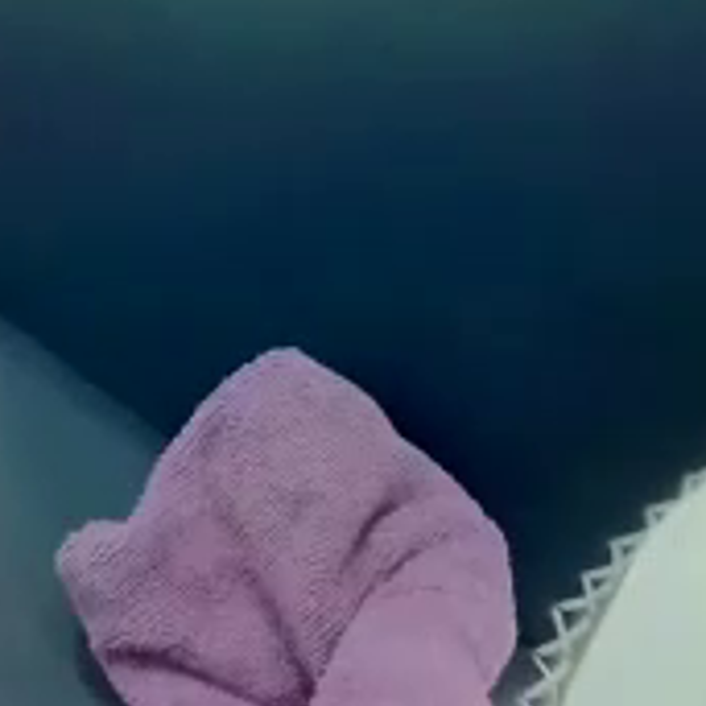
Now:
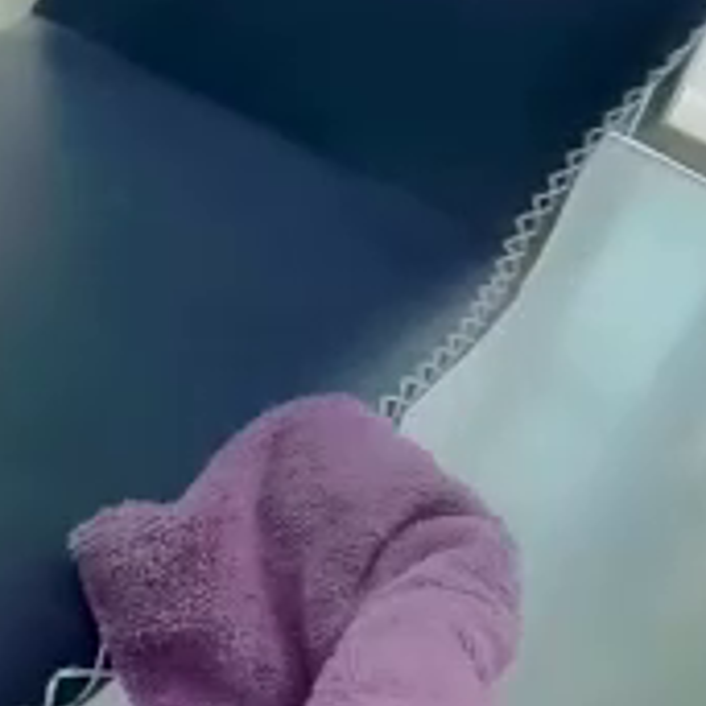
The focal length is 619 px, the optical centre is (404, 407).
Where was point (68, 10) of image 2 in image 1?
out of view
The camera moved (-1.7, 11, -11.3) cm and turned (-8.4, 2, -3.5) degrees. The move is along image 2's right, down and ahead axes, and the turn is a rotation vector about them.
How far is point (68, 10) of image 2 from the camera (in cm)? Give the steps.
Match in image 1: out of view, so can't triangulate
Depth ≈ 31.9 cm
